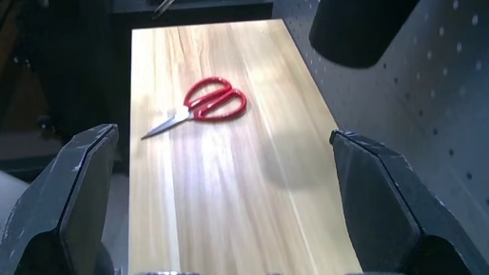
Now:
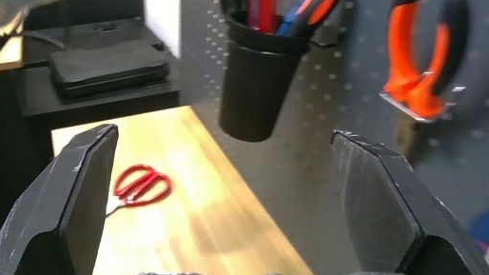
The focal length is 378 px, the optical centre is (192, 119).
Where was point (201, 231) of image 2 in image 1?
[271, 161]
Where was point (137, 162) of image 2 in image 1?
[214, 74]
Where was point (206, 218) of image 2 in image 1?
[280, 147]
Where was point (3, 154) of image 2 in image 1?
[88, 49]
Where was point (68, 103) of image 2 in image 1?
[154, 4]
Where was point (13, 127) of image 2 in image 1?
[96, 23]
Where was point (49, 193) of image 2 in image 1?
on the gripper
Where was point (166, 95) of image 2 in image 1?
[258, 6]
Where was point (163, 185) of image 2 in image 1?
[238, 103]
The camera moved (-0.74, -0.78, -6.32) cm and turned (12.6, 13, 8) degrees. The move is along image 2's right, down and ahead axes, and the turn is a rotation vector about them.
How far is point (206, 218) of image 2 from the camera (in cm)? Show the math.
In image 1: (280, 147)
Lens distortion: small
With the camera's turn undone = (280, 147) rotated by (-12.6, -13, -8) degrees = (203, 225)
Parallax in y = 225 − 218 = 7 px, too small to triangulate
Depth by eye ≈ 56.4 cm
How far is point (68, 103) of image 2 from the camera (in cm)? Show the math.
In image 1: (154, 4)
Lens distortion: small
With the camera's turn undone = (154, 4) rotated by (-12.6, -13, -8) degrees = (57, 99)
Parallax in x = 57 − 68 = -11 px
Pixels from centre = 57 − 192 = -135 px
Depth = (focal length × move right − pixels from centre × move ahead) ÷ parallax = (378 × (-0.74) − (-135) × (-6.32)) ÷ (-11) = (-279.72 − 853.2) ÷ (-11) = -1132.92 ÷ (-11) = 103.0 cm
